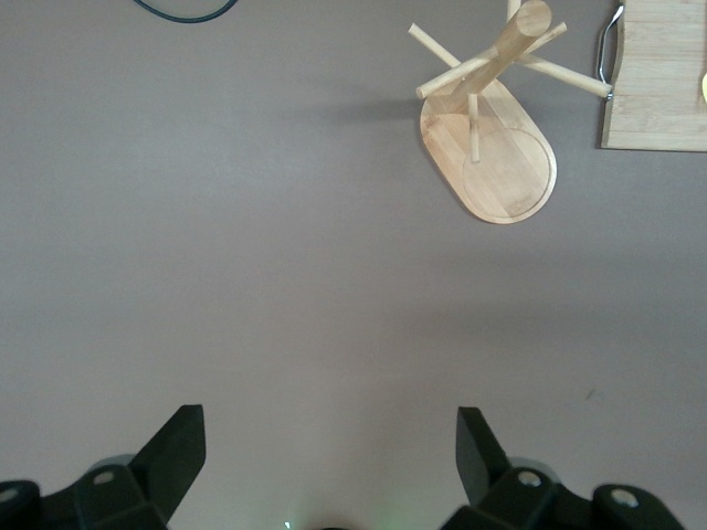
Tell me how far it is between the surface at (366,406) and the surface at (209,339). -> Around 25.9 cm.
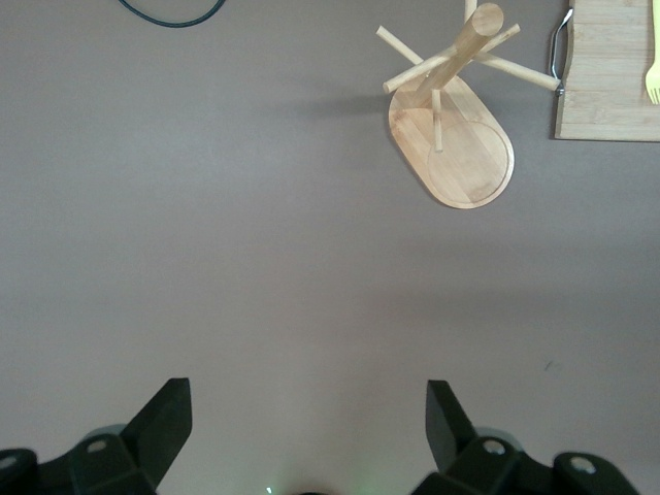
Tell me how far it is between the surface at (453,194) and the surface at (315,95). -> Around 25.4 cm.
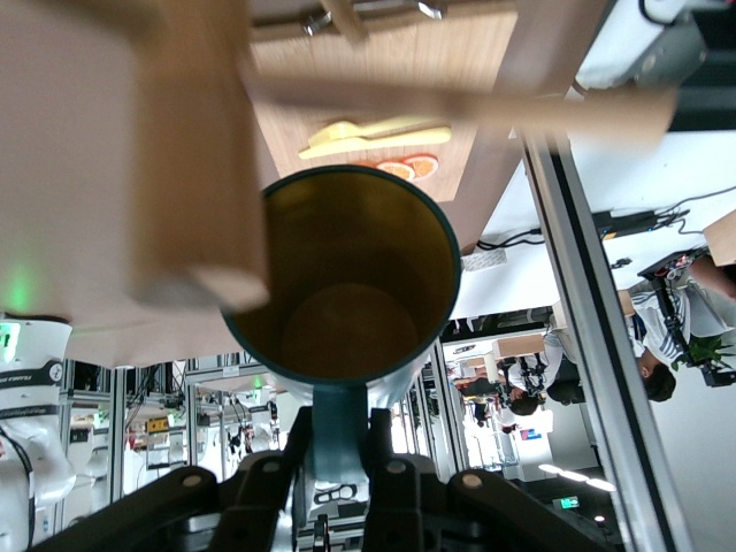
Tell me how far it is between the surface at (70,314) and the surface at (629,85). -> Around 110.9 cm.
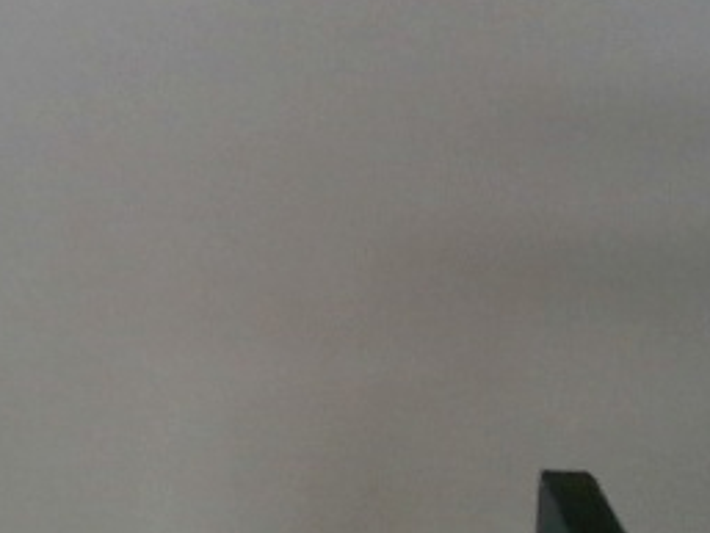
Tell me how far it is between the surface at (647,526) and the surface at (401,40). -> Around 34.5 cm.
